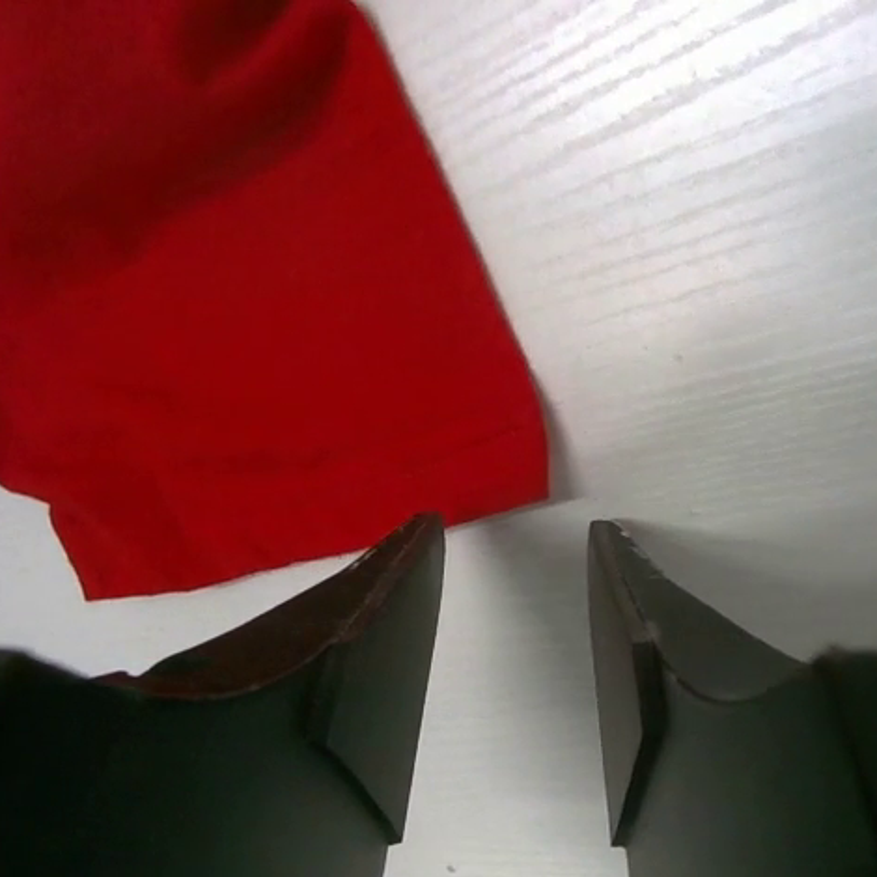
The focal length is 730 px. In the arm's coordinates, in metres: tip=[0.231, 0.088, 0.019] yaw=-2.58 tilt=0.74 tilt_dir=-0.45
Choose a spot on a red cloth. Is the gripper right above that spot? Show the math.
Red cloth: at (230, 344)
Where the gripper would land: (535, 523)
Error right in the picture ≈ -0.080 m
Error up in the picture ≈ 0.034 m
Picture right, in the arm's axes = (cos(yaw), sin(yaw)) = (cos(-2.58), sin(-2.58)) = (-0.846, -0.533)
Picture up, in the arm's axes = (-sin(yaw), cos(yaw)) = (0.533, -0.846)
Move = error right * picture right + error up * picture up = -0.080 * (-0.846, -0.533) + 0.034 * (0.533, -0.846) = (0.086, 0.014) m
Goal = tip + move = (0.231, 0.088) + (0.086, 0.014) = (0.317, 0.102) m
Length of the move = sqrt(0.086^2 + 0.014^2) = 0.087 m
Lined up (within 0.02 m)? 0.087 >= 0.02, so no
